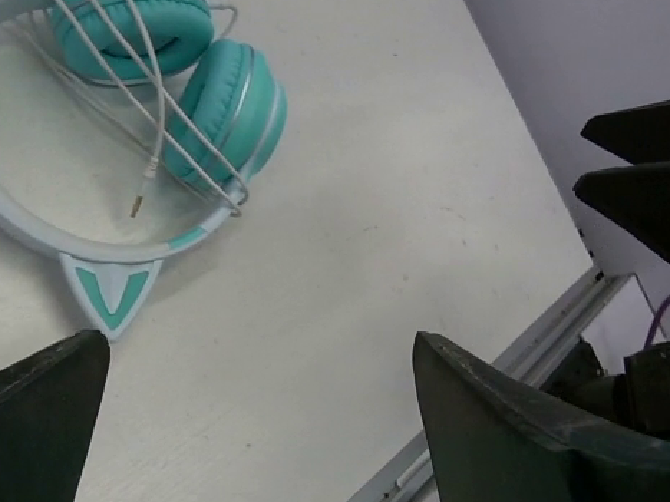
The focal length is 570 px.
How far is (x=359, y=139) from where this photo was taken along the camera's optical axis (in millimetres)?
493

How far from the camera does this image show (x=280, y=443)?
1.130 feet

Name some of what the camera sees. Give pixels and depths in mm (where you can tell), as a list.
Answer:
- headphones [138, 76]
- plug [138, 200]: 330 mm

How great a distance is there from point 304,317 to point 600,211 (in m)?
0.195

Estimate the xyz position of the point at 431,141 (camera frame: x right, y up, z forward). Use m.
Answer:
(0.092, 0.106, 0.564)

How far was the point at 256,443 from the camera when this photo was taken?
0.333m

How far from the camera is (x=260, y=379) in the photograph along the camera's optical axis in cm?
35.0

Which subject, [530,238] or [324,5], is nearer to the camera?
[324,5]

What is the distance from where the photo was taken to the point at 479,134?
0.631m

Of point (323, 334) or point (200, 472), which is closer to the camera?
point (200, 472)

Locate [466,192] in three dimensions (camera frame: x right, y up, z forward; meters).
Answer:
(0.129, 0.057, 0.576)

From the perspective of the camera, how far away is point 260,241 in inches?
15.17

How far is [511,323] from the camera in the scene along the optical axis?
21.85 inches

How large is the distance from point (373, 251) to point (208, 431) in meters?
0.204

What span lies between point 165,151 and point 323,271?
0.148 m

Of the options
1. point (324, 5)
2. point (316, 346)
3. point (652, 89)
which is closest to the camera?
point (316, 346)

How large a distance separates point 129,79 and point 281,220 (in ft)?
0.455

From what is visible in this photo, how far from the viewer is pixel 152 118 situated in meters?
0.351
